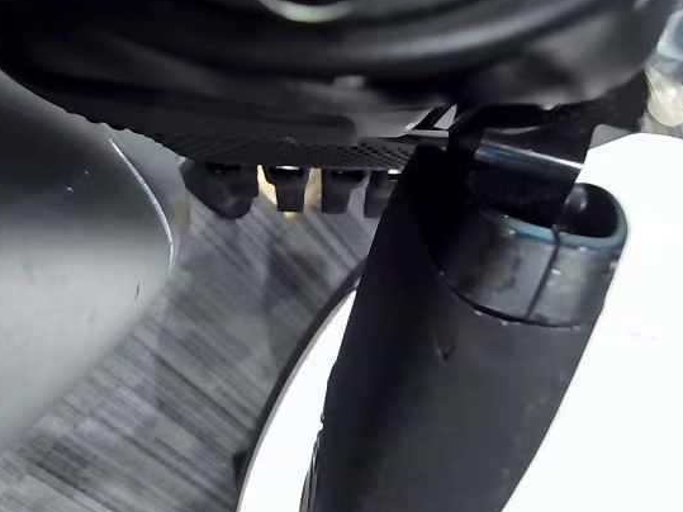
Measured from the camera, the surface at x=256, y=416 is 70.7 centimeters away.
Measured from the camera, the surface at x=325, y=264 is 69.4 centimeters away.
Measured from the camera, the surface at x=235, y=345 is 67.0 centimeters away.
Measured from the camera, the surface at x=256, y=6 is 4.4 centimeters away.
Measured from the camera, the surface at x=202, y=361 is 65.7 centimeters away.
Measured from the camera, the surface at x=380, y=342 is 5.8 centimeters away.
